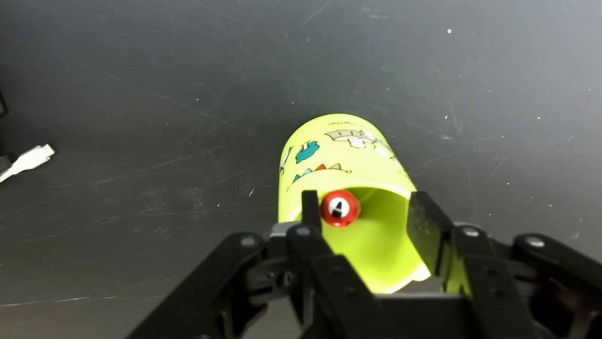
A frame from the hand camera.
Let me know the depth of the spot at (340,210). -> Approximately 17.7 cm.
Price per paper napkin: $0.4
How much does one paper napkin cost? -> One paper napkin costs $0.4.
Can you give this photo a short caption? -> Gripper at a bright cup with a red ball
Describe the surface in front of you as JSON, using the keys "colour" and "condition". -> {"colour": "dark grey", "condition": "scratched, with small white specks"}
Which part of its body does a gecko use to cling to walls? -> Its toe pads
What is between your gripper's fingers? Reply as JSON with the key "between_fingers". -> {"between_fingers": "the open end of a yellow-green cup"}
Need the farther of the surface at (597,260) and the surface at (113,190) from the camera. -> The surface at (597,260).
